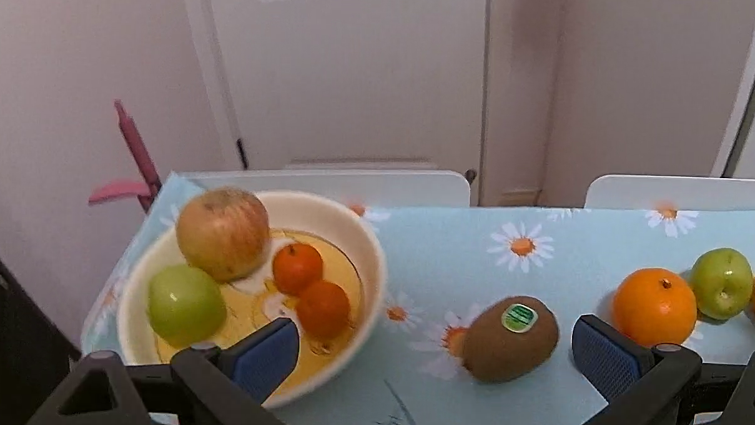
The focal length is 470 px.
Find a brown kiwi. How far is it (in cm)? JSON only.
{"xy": [498, 352], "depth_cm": 26.7}
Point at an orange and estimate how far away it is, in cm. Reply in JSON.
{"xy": [654, 307], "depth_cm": 27.1}
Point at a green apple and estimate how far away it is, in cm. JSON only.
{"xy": [720, 276], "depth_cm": 29.1}
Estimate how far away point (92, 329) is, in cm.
26.0
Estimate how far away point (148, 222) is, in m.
0.34
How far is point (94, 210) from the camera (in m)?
0.79
